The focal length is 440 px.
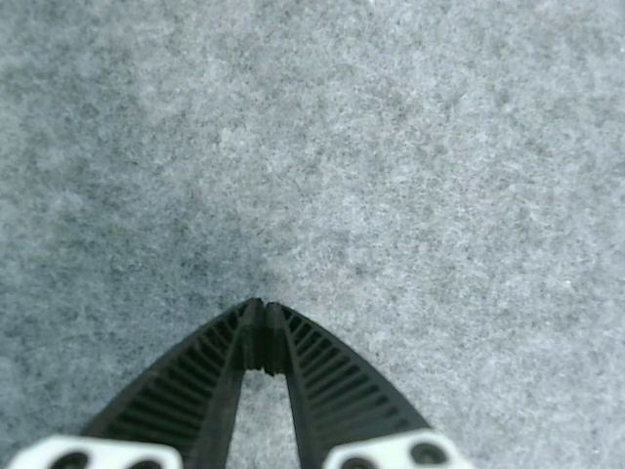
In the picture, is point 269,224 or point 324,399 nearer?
point 324,399

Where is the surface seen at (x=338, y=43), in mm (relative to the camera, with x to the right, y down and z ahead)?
(11, -62, 148)

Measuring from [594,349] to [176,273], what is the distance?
136mm

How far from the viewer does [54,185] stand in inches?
5.41

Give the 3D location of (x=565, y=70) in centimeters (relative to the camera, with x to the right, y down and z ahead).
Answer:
(9.1, -5.6, 15.5)

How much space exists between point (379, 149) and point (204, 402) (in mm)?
96

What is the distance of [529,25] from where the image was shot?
0.156 m

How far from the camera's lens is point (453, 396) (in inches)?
5.45

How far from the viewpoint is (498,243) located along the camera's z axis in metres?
0.146

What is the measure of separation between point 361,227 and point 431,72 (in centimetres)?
5.8

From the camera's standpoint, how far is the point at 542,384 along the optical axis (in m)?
0.141

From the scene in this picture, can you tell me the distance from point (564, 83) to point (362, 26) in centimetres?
7.3

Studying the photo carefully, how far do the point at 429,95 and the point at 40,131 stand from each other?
0.412 ft

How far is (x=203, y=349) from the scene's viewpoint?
0.101 meters

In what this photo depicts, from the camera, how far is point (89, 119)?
0.141m

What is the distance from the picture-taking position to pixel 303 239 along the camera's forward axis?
0.141 meters

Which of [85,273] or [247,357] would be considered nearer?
[247,357]

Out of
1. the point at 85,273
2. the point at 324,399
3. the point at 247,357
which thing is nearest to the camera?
the point at 324,399

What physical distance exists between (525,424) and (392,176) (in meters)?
0.088

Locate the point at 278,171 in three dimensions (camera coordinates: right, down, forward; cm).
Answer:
(-0.9, -1.9, 14.3)

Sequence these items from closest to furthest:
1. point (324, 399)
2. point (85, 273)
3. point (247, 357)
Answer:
1. point (324, 399)
2. point (247, 357)
3. point (85, 273)

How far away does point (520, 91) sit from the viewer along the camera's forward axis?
15.3 cm
